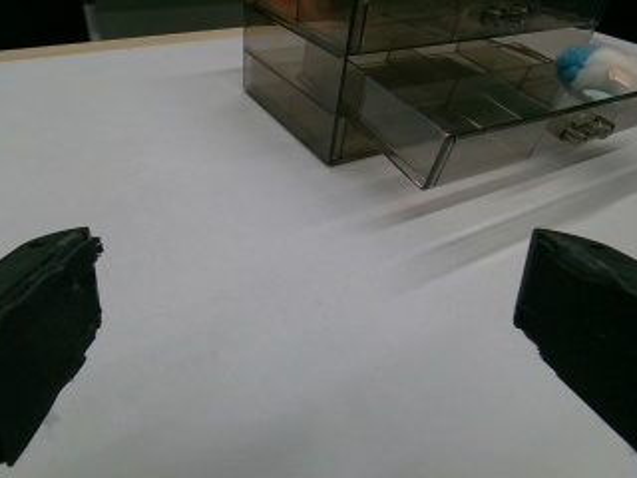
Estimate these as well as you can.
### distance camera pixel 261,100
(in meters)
0.336m

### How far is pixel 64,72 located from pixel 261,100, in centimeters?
17.4cm

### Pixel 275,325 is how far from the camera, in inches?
7.3in

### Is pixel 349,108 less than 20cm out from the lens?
no

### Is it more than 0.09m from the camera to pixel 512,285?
yes

